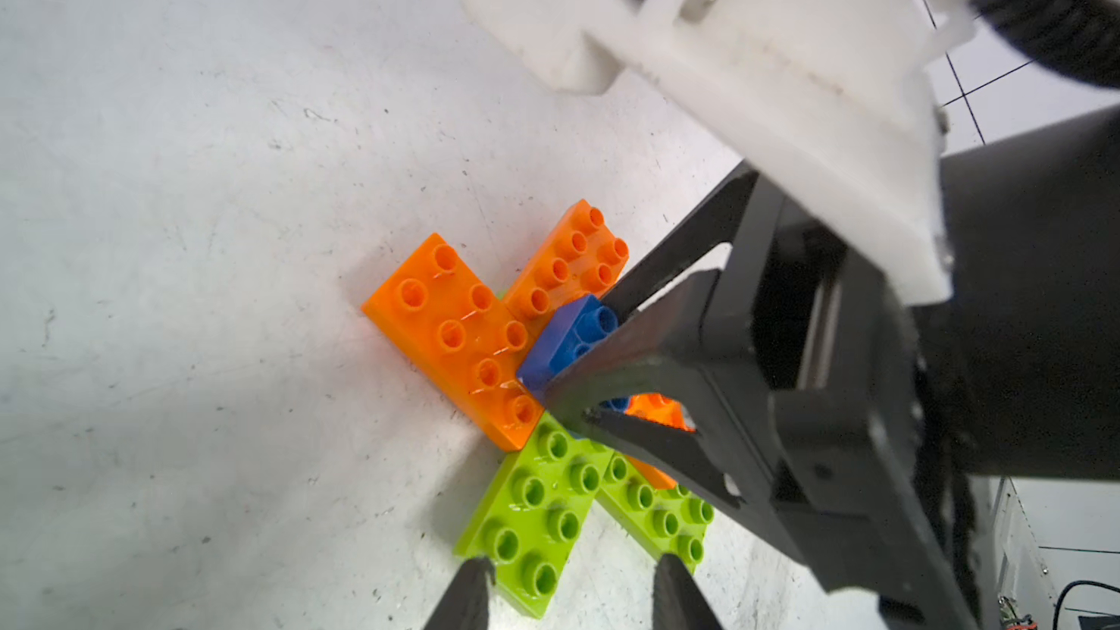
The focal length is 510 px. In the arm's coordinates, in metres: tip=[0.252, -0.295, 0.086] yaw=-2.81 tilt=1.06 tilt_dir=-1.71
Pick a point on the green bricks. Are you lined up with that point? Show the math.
Green bricks: at (530, 522)
Where the gripper would land if lowered vertically: (392, 559)
Error right in the image ≈ 0.034 m
Error up in the image ≈ 0.009 m
Image right, in the arm's axes = (cos(yaw), sin(yaw)) = (cos(-2.81), sin(-2.81)) = (-0.946, -0.326)
Image up, in the arm's axes = (-sin(yaw), cos(yaw)) = (0.326, -0.946)
Move = error right × image right + error up × image up = 0.034 × (-0.946, -0.326) + 0.009 × (0.326, -0.946) = (-0.029, -0.020) m
Goal = tip + move = (0.252, -0.295) + (-0.029, -0.020) = (0.223, -0.315) m
Distance to move = √((-0.029)² + (-0.020)²) = 0.035 m
Lined up (within 0.02 m)? 0.035 ≥ 0.02, so no
